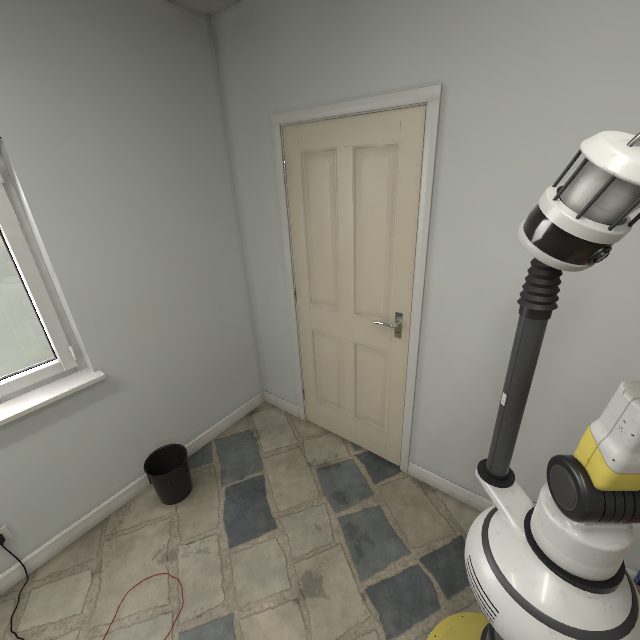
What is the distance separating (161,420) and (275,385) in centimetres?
87.4

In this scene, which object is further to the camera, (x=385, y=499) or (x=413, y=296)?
(x=385, y=499)

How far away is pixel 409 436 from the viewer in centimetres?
198.4

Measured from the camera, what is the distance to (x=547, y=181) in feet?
3.845

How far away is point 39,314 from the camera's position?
1.543m

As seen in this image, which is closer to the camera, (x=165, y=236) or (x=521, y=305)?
(x=521, y=305)

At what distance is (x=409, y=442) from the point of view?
2.001 meters

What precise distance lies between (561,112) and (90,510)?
2.821 meters

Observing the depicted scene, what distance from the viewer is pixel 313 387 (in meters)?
2.398

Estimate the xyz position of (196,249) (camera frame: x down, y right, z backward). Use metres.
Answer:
(-0.430, -0.753, -2.028)

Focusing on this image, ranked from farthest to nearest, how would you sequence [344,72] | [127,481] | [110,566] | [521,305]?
[127,481], [110,566], [344,72], [521,305]

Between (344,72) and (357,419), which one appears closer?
(344,72)

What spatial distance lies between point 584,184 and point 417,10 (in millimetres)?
1172

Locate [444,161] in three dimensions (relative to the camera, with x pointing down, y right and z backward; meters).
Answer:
(-0.642, 0.504, -1.348)

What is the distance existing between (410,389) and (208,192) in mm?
1657

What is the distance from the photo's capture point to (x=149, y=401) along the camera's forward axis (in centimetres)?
200.4

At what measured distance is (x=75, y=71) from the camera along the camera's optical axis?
140.1 centimetres

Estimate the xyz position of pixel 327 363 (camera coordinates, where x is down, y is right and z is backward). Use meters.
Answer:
(0.290, 0.050, -2.221)

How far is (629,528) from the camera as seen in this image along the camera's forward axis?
24.43 inches

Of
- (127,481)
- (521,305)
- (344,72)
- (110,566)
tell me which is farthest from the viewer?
(127,481)

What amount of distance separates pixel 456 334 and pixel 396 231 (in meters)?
0.568

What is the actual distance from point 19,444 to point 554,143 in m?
2.506

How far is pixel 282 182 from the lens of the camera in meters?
1.877
